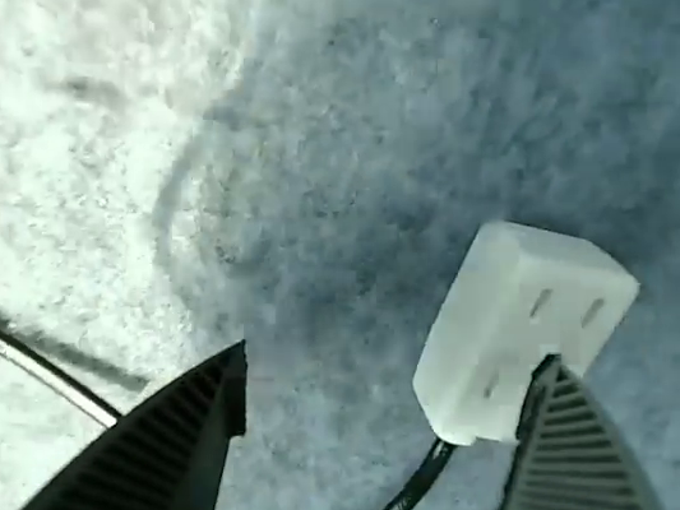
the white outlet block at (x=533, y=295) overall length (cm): 5.2
